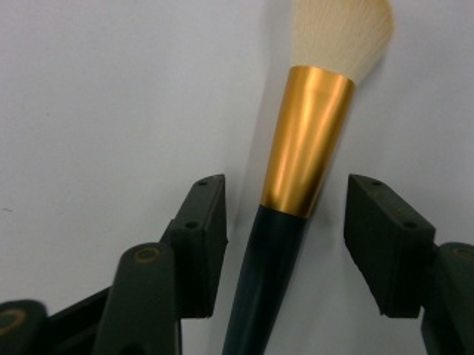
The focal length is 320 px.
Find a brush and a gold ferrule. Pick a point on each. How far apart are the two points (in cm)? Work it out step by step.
Brush: at (342, 27), depth ~ 10.9 cm
Gold ferrule: at (319, 90), depth ~ 10.6 cm
Gap across the image ~ 2.4 cm
Depth gap = 10.9 - 10.6 = 0.3 cm
Straight-line distance = sqrt(gap across the image**2 + depth gap**2) = sqrt(2.4**2 + 0.3**2) = 2.4 cm
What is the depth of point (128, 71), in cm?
12.4
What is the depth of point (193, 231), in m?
0.07
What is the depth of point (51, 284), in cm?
12.9
